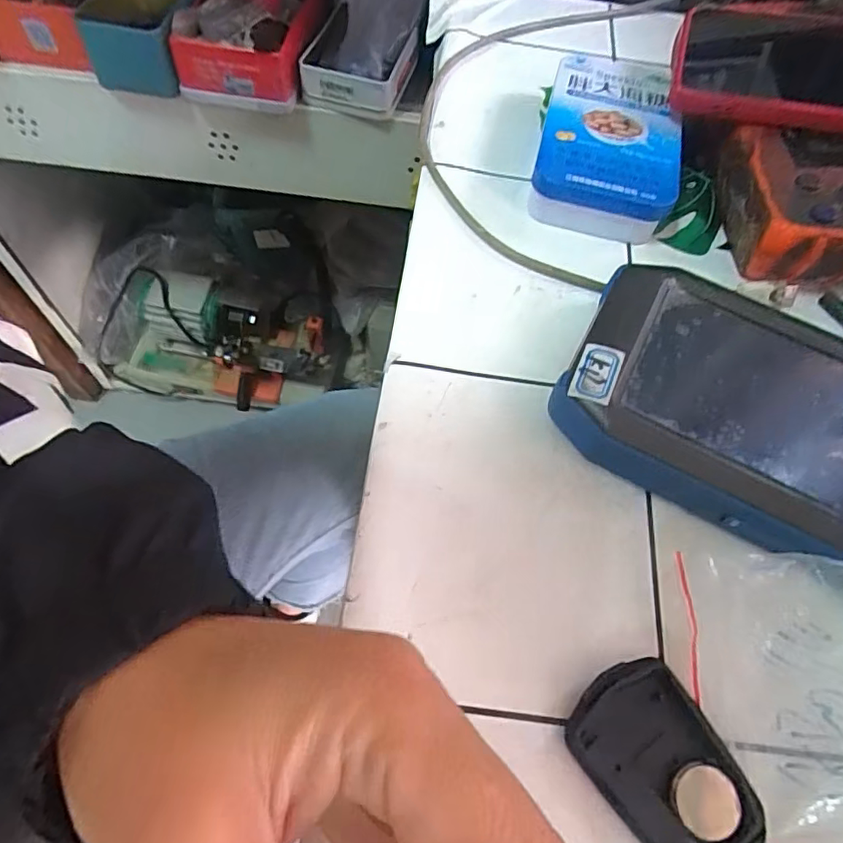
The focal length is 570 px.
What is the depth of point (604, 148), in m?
0.269
